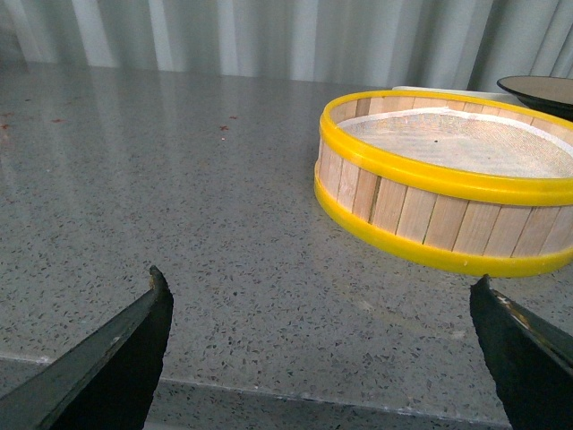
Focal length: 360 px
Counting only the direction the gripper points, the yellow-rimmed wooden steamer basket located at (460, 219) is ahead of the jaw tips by 11 cm.
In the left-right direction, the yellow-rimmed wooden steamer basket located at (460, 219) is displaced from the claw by 9 cm right.
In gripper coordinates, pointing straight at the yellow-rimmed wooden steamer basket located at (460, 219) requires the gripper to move down.
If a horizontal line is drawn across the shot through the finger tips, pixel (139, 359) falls below it.
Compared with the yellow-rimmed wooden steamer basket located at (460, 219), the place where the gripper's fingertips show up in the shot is lower.
